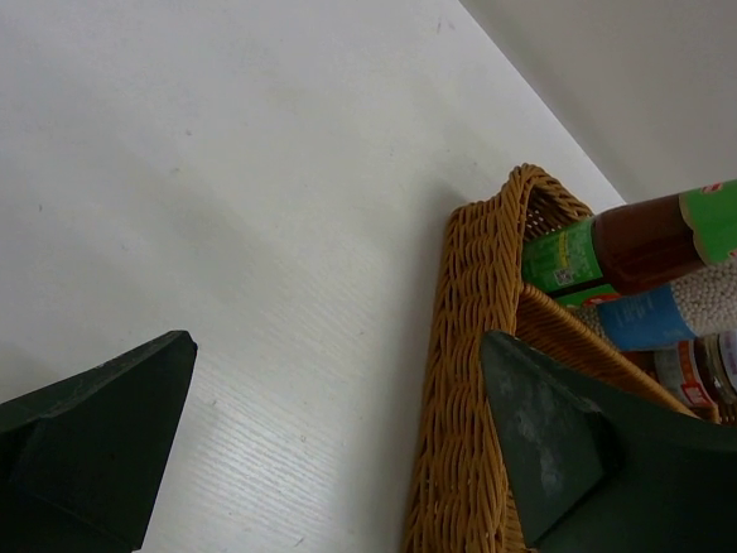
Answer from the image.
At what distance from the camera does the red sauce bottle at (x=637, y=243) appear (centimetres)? 27.2 centimetres
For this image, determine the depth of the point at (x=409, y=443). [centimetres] 27.5 centimetres
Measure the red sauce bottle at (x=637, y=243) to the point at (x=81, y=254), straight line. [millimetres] 275 millimetres
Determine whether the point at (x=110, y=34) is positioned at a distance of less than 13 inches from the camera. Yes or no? Yes
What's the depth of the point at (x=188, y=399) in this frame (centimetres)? 20.7 centimetres
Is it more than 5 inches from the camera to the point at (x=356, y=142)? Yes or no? Yes
